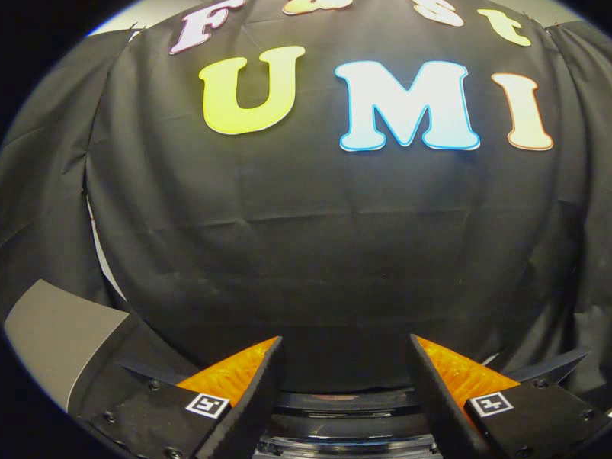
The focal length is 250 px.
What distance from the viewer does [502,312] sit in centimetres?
61.3

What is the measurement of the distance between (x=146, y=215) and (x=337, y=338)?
792 mm

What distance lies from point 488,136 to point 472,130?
5.3 cm

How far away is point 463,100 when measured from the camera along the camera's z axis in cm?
46.9

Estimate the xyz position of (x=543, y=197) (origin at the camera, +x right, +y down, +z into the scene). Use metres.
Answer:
(0.686, -0.133, 0.480)

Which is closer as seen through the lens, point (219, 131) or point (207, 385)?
point (207, 385)

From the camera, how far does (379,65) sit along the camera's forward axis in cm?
50.1

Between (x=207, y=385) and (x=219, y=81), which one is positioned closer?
(x=207, y=385)

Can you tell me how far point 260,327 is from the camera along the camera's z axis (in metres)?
0.792

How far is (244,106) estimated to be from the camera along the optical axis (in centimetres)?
62.9

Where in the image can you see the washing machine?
(351,426)

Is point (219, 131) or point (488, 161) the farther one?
point (219, 131)

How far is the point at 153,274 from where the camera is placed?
749mm

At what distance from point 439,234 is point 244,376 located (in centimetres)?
63.3

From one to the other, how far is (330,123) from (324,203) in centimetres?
24.1

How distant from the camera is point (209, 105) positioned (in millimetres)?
637

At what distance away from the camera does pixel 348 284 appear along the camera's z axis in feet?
2.279

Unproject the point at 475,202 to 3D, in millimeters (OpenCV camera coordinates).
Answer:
(439, -92, 546)
